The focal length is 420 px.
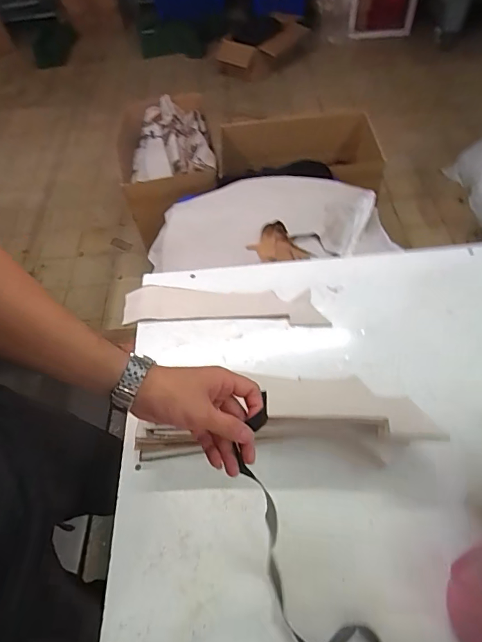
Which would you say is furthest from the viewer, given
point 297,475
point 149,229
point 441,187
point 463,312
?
point 441,187

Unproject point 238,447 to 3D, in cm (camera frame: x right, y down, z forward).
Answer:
(-0.4, 13.2, 44.3)

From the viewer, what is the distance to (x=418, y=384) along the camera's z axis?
31.36 inches

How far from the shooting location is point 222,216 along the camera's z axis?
4.273 feet

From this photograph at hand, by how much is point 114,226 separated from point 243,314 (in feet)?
5.102

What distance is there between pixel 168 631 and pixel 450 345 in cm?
67.1

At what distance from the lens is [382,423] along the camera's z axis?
633 millimetres

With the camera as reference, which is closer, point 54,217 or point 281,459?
point 281,459

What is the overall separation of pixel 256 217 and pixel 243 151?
70.4 cm

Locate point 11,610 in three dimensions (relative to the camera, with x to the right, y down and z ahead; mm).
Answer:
(-203, 254, 370)

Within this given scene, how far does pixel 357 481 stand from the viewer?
683 millimetres

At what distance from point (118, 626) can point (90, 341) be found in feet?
1.469

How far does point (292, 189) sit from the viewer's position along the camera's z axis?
1.278m

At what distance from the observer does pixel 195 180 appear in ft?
5.103

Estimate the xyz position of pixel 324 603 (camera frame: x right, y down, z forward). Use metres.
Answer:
(0.114, 0.387, 0.591)

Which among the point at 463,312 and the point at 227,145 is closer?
the point at 463,312

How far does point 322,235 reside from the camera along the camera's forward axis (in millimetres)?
1227

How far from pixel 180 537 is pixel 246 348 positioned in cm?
36.1

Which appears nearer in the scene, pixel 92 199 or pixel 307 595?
pixel 307 595

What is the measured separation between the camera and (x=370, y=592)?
0.595 metres

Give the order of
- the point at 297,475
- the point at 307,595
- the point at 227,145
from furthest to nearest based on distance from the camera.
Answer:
the point at 227,145 > the point at 297,475 > the point at 307,595

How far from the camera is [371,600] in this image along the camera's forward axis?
58.9cm

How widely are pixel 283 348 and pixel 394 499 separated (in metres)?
0.331
